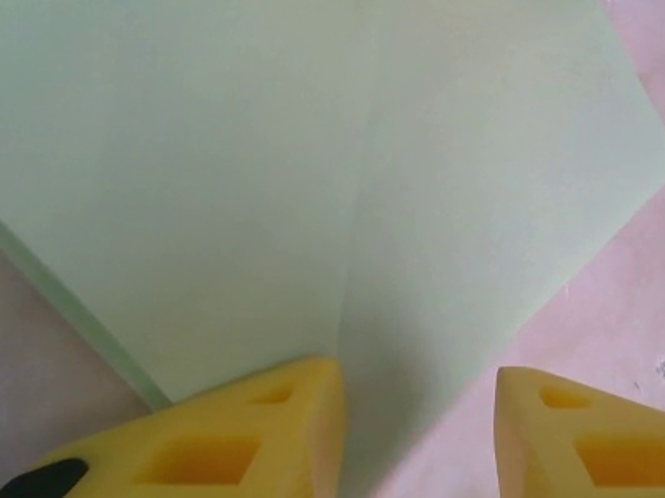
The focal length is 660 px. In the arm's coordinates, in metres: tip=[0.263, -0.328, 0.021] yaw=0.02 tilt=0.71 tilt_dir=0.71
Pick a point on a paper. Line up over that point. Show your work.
Paper: at (265, 135)
Going straight down, the gripper lands at: (390, 380)
Gap right in the image: about -0.019 m
Gap up in the image: about 0.037 m
Image right, in the arm's axes = (cos(yaw), sin(yaw)) = (cos(0.02), sin(0.02)) = (1.000, 0.020)
Image up, in the arm's axes = (-sin(yaw), cos(yaw)) = (-0.020, 1.000)
Move = gap right * image right + gap up * image up = -0.019 * (1.000, 0.020) + 0.037 * (-0.020, 1.000) = (-0.020, 0.037) m
Goal = tip + move = (0.263, -0.328) + (-0.020, 0.037) = (0.243, -0.291) m
Length of the move = sqrt((-0.020)^2 + 0.037^2) = 0.042 m
Lined up before moving (within 0.02 m)? 0.042 >= 0.02, so no
